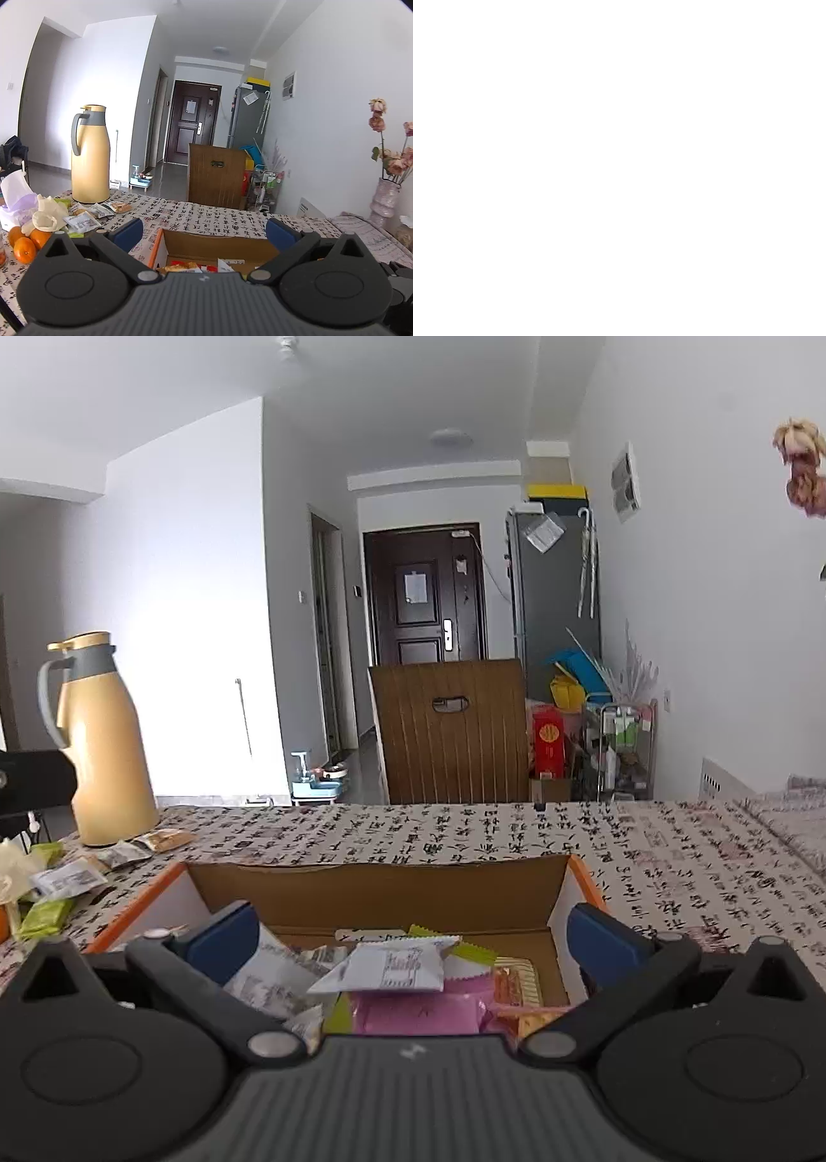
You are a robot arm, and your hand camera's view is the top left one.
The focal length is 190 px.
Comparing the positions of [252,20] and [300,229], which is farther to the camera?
[252,20]

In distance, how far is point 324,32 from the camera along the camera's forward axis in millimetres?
1198

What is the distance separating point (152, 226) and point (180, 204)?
0.651ft

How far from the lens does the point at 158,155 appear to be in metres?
4.358

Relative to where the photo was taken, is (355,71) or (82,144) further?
(355,71)

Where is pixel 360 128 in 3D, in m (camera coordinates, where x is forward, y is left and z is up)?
(0.897, -0.975, 0.270)

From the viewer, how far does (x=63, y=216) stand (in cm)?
36.0

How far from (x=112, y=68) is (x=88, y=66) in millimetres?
499

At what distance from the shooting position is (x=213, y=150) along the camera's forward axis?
1256mm

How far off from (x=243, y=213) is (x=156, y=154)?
12.099 feet

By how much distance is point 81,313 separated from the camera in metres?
0.034

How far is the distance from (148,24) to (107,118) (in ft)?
5.280

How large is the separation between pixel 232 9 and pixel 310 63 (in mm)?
1330

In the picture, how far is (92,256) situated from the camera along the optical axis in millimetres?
78

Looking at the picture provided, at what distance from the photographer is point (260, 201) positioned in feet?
7.088

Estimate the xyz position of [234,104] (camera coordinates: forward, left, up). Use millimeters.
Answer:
(3051, -498, 1128)

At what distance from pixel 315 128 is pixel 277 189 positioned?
2.951 feet

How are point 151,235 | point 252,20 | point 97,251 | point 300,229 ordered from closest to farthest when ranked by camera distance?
point 97,251 → point 151,235 → point 300,229 → point 252,20

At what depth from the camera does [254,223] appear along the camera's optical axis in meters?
0.626

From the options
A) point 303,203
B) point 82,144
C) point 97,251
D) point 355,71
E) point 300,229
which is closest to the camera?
point 97,251

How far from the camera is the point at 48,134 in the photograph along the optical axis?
257.6 cm

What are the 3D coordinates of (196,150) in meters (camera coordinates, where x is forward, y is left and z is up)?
(1.208, 0.057, 0.136)

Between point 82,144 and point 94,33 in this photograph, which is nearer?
point 82,144
